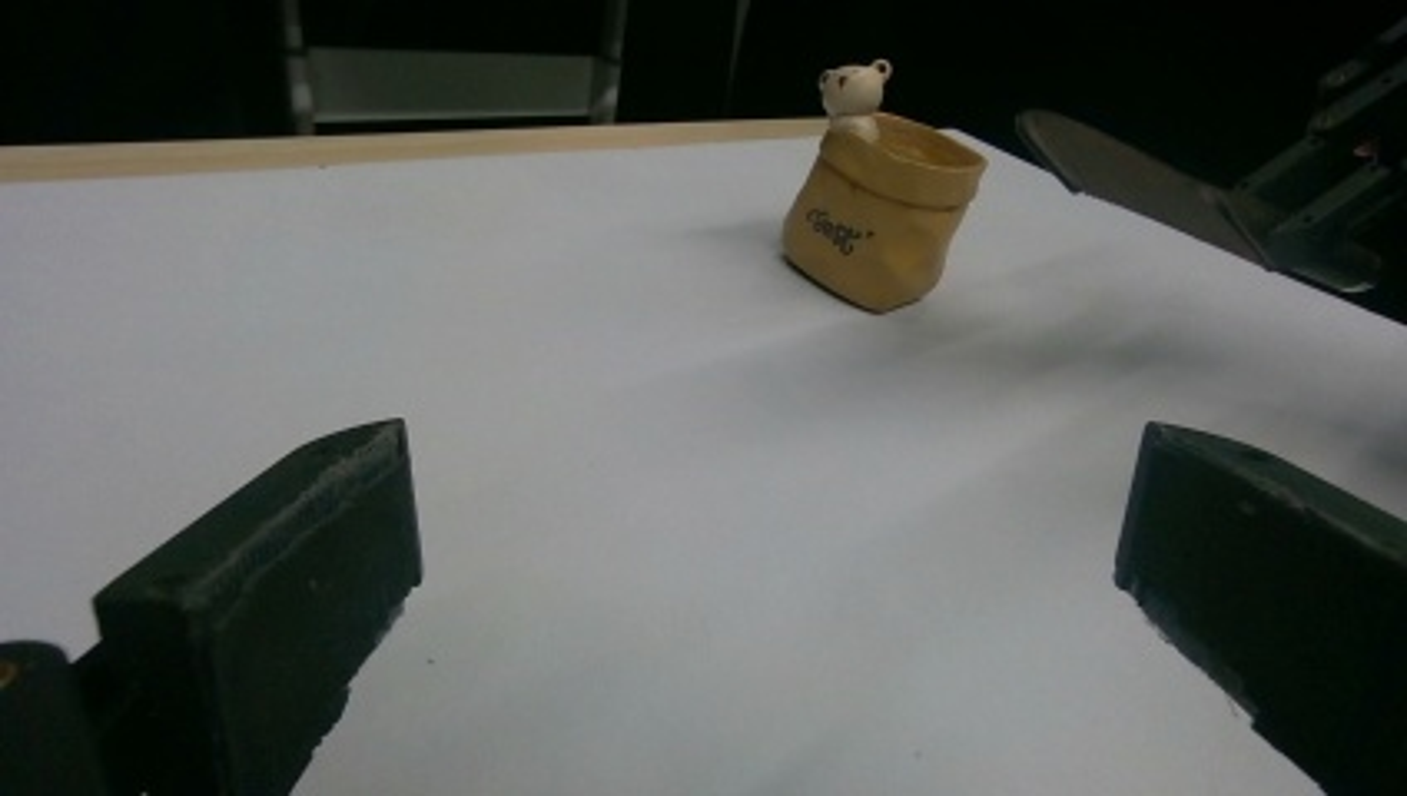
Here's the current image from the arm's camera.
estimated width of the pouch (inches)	3
